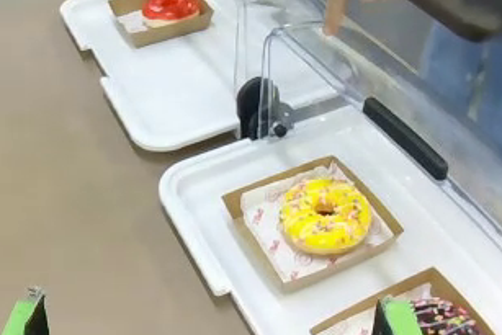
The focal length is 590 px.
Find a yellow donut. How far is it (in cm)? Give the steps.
Pixel: (324, 214)
Edge pixels: (280, 217), (370, 217)
Apparent span = 370 - 280 = 90 px
Real span: about 9.2 cm
Distance from the camera = focal length * real span / apparent span = 590 * 9.2 / 90 = 60.3 cm
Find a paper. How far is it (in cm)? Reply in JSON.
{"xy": [259, 205], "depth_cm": 62.9}
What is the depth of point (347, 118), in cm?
71.1
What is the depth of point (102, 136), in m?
0.755
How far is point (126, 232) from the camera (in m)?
0.631
